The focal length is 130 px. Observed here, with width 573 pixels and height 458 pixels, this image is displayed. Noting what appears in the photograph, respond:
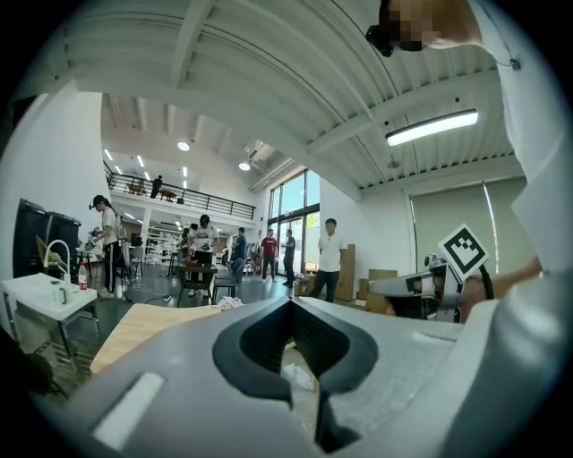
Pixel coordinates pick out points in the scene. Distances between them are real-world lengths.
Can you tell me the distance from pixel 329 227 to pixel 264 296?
2.110 metres

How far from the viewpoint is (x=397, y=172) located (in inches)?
83.36

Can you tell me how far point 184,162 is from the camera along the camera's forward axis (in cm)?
515.5

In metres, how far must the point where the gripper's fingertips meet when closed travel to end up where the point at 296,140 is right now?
2.071

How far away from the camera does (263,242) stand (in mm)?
4518

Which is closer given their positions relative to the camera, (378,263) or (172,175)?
(378,263)

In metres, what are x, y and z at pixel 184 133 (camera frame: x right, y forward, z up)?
(-4.738, 4.511, 4.457)

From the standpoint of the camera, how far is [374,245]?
2719mm

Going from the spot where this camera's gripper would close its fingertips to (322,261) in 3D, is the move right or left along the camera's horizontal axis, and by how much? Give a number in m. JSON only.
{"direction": "right", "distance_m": 0.546}

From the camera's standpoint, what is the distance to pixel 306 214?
189.48 inches

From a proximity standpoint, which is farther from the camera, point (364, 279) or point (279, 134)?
point (364, 279)

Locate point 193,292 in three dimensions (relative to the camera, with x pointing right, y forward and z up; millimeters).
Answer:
(-1808, 2157, -1184)

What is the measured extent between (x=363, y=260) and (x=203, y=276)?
3.316 metres

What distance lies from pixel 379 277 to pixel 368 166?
88.26 inches

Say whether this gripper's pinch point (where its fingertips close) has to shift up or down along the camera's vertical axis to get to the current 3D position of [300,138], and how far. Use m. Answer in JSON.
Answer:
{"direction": "up", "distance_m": 1.380}

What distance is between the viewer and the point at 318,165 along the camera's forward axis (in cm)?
196.8

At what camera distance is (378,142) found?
5.140ft

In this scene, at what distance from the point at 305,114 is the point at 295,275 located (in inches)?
159.74

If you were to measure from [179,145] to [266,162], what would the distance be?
3900 millimetres

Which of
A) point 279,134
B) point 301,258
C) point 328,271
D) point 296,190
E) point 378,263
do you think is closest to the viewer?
point 279,134

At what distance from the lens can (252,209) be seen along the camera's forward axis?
23.896ft

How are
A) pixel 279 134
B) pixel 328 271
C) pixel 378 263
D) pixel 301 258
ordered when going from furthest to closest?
pixel 301 258
pixel 378 263
pixel 328 271
pixel 279 134

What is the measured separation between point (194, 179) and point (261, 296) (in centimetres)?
655.6

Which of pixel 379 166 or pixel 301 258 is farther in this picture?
pixel 301 258

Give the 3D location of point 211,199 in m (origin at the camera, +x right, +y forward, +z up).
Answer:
(-3.744, 6.032, 1.547)

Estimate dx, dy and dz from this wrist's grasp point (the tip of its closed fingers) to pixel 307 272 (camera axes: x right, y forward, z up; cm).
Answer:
(57.6, 385.1, -121.5)

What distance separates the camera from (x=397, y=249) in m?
2.333
